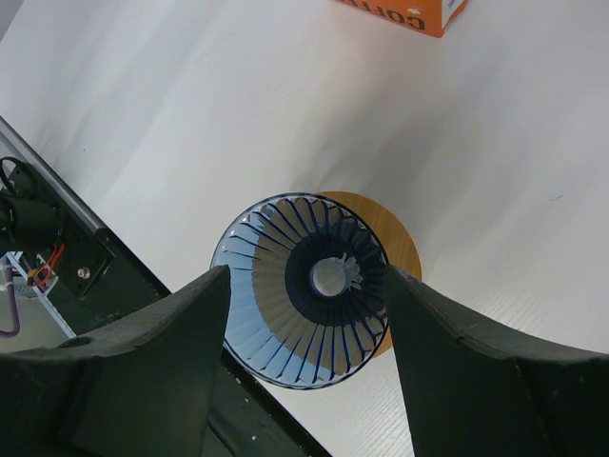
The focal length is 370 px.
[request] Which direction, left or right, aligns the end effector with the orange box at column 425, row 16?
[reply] Should be right.
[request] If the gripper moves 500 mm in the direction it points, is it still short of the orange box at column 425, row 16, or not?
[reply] no
